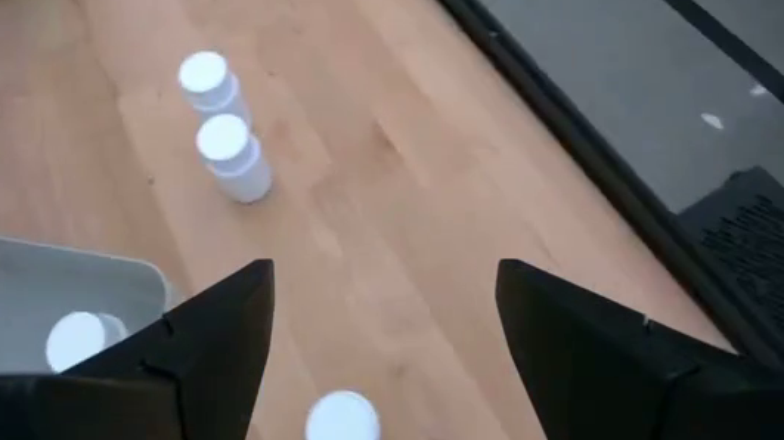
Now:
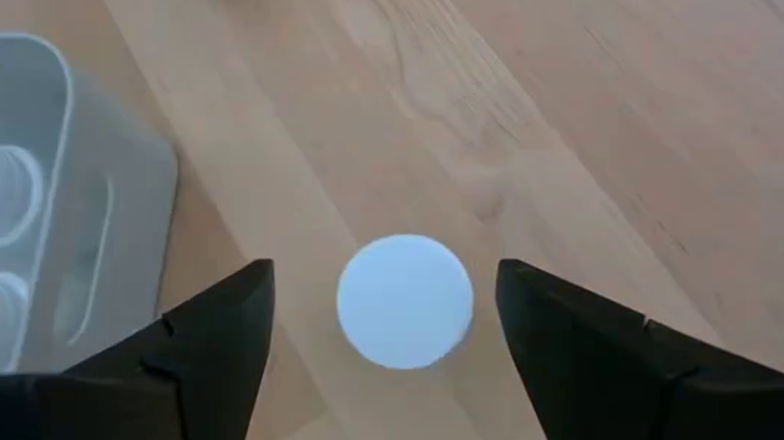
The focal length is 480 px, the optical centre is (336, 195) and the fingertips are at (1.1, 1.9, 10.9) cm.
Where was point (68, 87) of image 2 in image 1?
[167, 295]
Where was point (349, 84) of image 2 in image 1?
[318, 280]
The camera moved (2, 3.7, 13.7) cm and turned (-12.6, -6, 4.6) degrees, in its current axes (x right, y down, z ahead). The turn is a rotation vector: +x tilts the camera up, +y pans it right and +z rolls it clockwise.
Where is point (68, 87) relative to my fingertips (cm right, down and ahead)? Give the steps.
Same point in image 1: (167, 295)
Lens distortion: small
Corrected for the turn = (167, 295) rotated by (12.6, 6, -4.6) degrees = (229, 197)
Shift in x = 229 - 68 = 161 px
Pixels from centre = 229 - 336 = -107 px
Depth = (focal length × move right - pixels from centre × move ahead) / shift = (480 × 2 - (-107) × 13.7) / 161 = (960 - (-1465.9)) / 161 = 2425.9 / 161 = 15.1 cm
Right of the camera = (x - centre x) × depth / focal length = (68 - 336) × 15.1 / 480 = -8.4 cm
Down from the camera = (y - centre y) × depth / focal length = (87 - 195) × 15.1 / 480 = -3.4 cm
From the fingertips = (right, down, depth) - fingertips = (-8.4, -3.4, 15.1) - (1.1, 1.9, 10.9) = (-9.5, -5.3, 4.2) cm
Is that point where the fingertips would close? no
